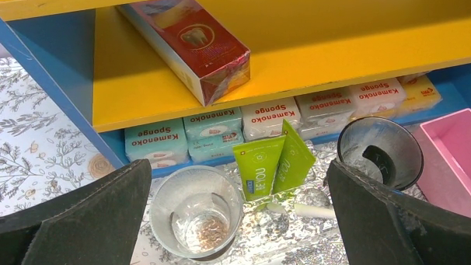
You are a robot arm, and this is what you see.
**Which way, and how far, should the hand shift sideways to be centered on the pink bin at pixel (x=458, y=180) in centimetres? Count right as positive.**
23.5

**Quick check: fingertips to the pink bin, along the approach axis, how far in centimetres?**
8.7

